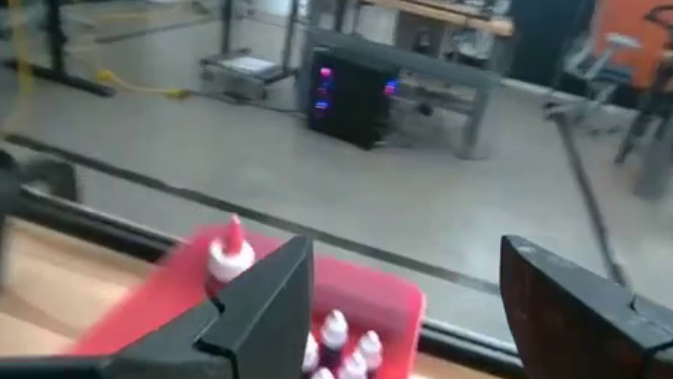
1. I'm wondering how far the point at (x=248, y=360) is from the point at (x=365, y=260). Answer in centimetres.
187 cm
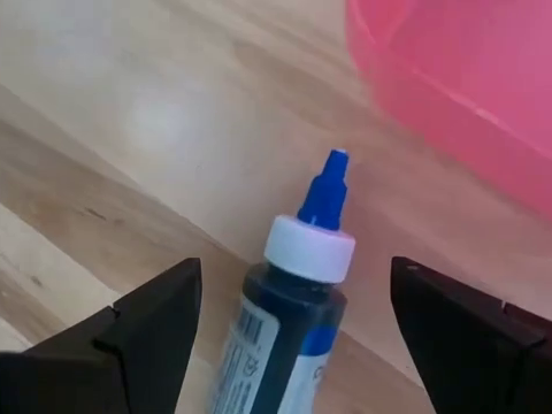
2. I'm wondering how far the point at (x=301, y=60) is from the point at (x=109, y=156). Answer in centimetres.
9 cm
